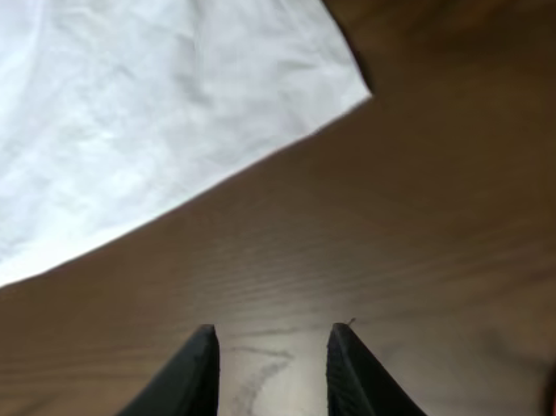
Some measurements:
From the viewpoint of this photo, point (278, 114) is 27.4 cm away.
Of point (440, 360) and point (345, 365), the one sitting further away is point (440, 360).
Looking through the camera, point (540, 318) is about 25.5 cm away.
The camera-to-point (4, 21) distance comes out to 30.7 cm.
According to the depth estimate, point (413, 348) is 27.2 cm from the camera.
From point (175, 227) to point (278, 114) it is 10.5 cm.
